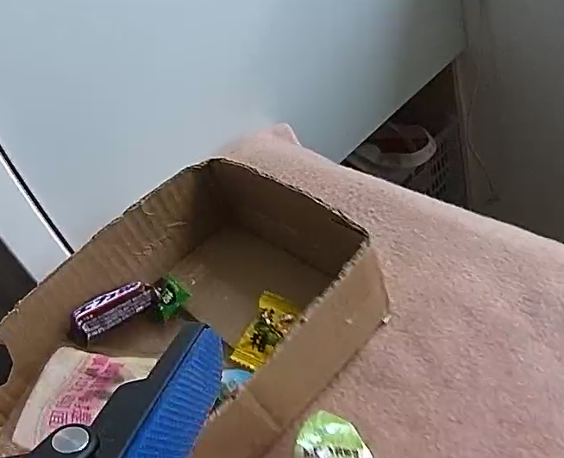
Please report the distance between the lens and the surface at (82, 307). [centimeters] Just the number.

32.4

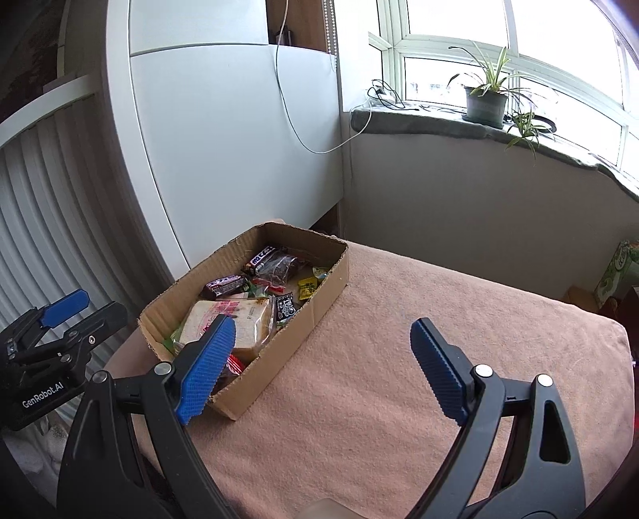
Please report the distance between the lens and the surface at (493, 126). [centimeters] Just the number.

51.9

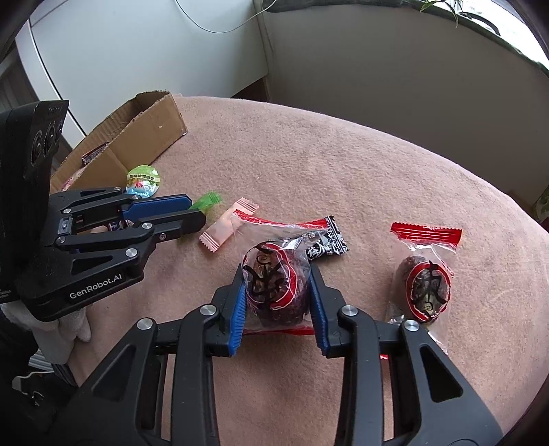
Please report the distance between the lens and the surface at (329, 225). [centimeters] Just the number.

13.8

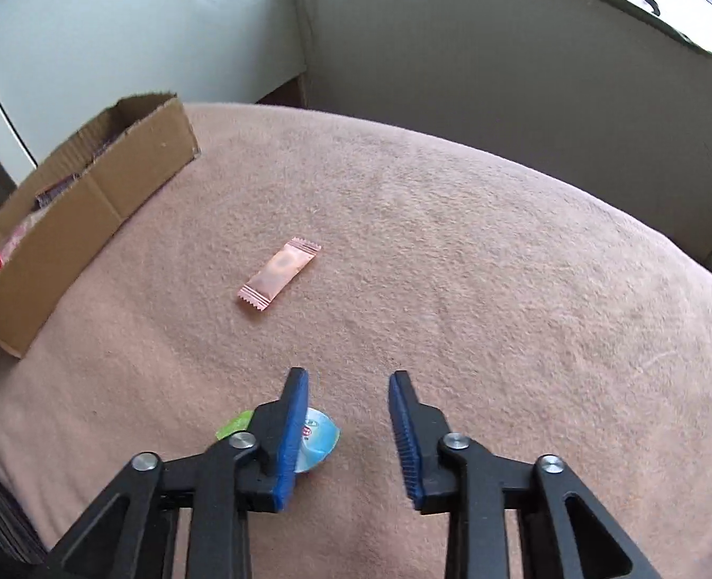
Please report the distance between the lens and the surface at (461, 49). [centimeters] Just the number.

48.4

